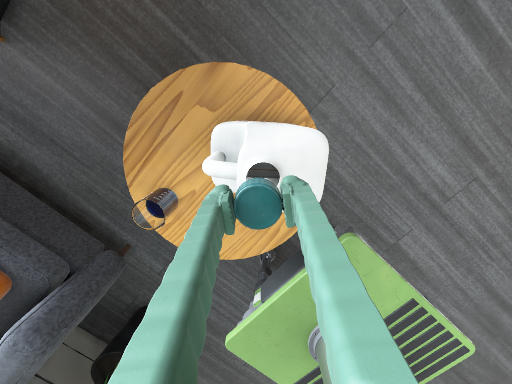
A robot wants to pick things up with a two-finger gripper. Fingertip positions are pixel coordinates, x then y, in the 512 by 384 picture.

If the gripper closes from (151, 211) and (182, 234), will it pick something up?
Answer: No

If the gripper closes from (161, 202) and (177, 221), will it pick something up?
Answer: No

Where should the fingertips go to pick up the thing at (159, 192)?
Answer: [[153, 188], [175, 216]]

